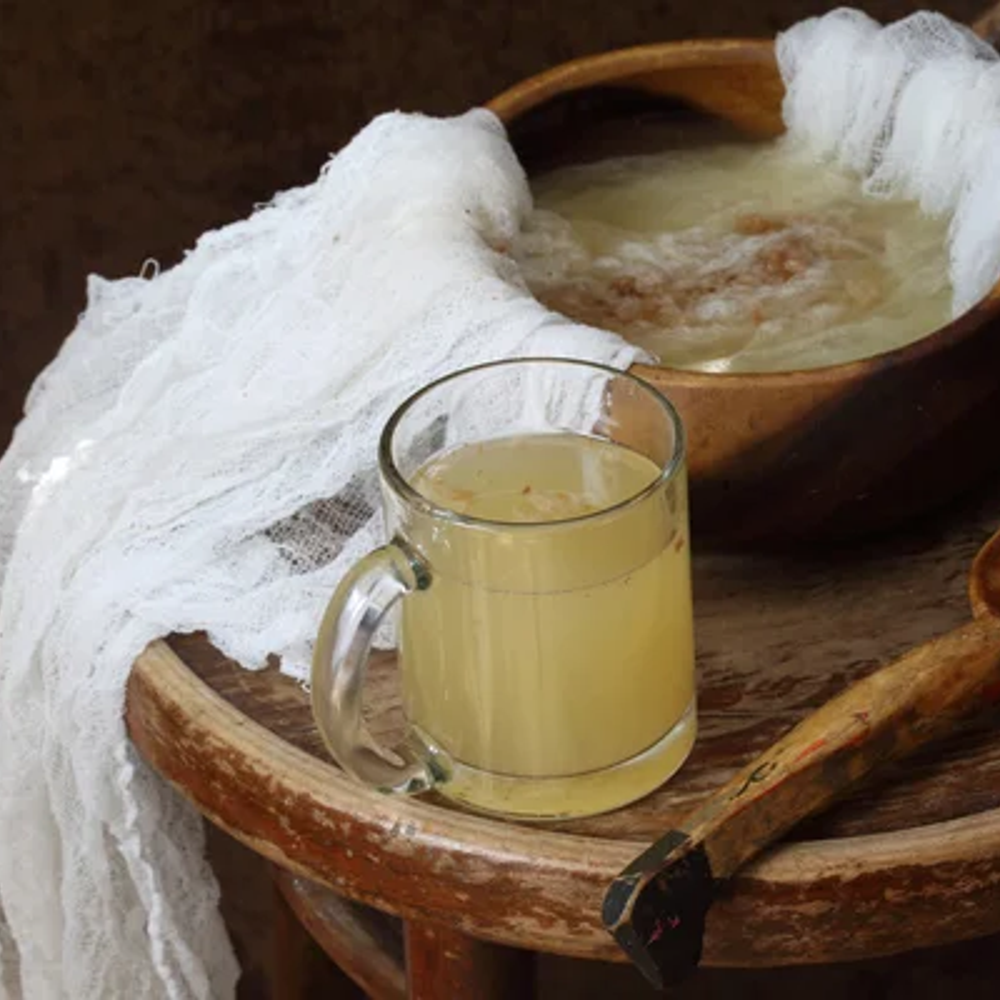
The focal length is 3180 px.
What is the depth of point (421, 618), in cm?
76.6
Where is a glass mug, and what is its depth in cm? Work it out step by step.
Location: (523, 593)
Endpoints: (493, 813), (558, 363)
Size in pixels = sqrt((558 - 493)^2 + (813 - 363)^2) = 455 px
Real size: about 10.9 cm
Depth = focal length * real size / size in pixels = 3180 * 10.9 / 455 = 76.2 cm
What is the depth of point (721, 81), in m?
1.00
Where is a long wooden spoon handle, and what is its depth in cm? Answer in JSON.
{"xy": [798, 788], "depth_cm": 75.4}
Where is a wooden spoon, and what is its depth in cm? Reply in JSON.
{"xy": [983, 666], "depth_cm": 78.7}
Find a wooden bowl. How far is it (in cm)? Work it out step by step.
Location: (823, 411)
Endpoints: (568, 66), (963, 486)
Size in pixels = sqrt((963 - 568)^2 + (486 - 66)^2) = 577 px
Real size: about 15.2 cm
Depth = focal length * real size / size in pixels = 3180 * 15.2 / 577 = 83.8 cm
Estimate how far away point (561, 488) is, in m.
0.79
